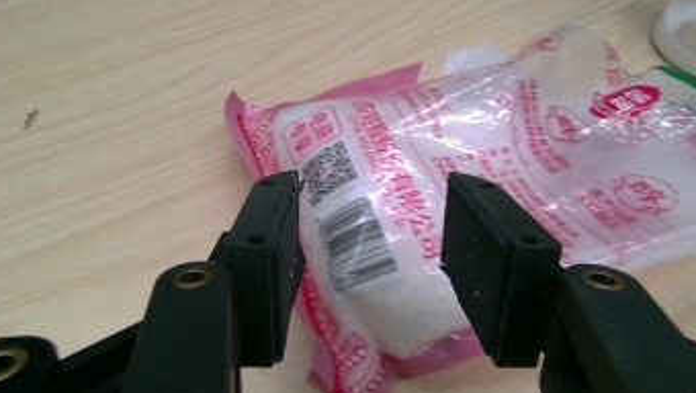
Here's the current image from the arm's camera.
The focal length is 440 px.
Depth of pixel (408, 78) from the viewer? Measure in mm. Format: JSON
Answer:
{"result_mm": 216}
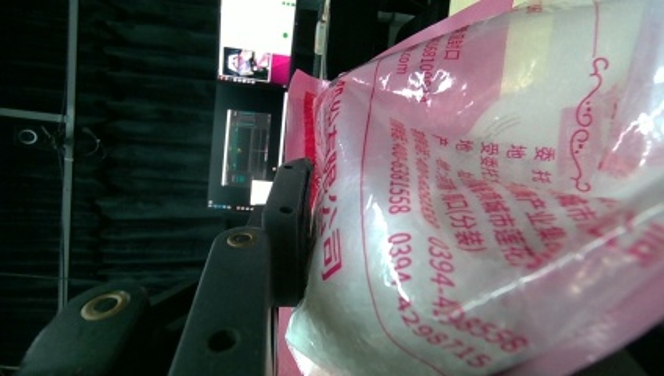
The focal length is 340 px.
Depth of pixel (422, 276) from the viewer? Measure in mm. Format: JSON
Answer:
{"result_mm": 64}
